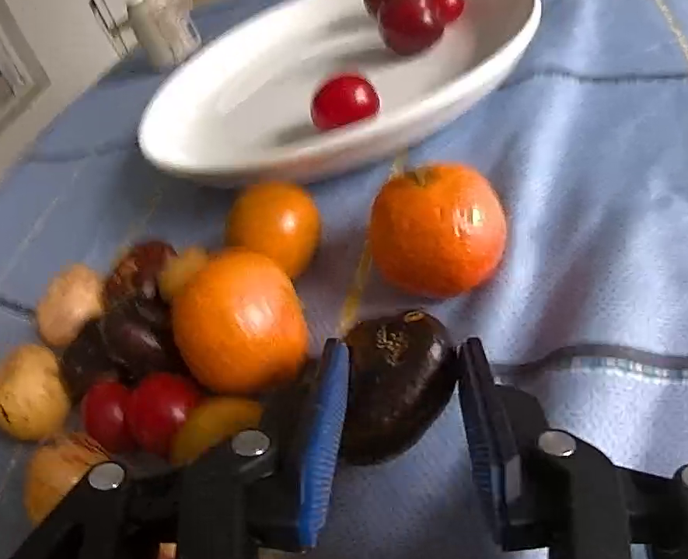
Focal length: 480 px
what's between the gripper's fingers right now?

a dark, avocado-like fruit

From the viewpoint of this shot, is the dark wrinkled fruit at [397, 386] under 80 mm away?

No.

Compute the depth of pixel [62, 192] in camera coordinates. Report lengths in mm.

Roughly 359 mm.

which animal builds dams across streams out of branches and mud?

a beaver

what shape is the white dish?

it looks like a shallow oval.

How much distance separates the camera from pixel [435, 220]? Report lengths in mm.

Roughly 140 mm.

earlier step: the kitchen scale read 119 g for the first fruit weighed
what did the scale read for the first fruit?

it read 119 g.

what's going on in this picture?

a gripper is reaching toward a dark fruit on a blue cloth, with a pile of mixed produce on the left and a white dish holding some red fruit behind.

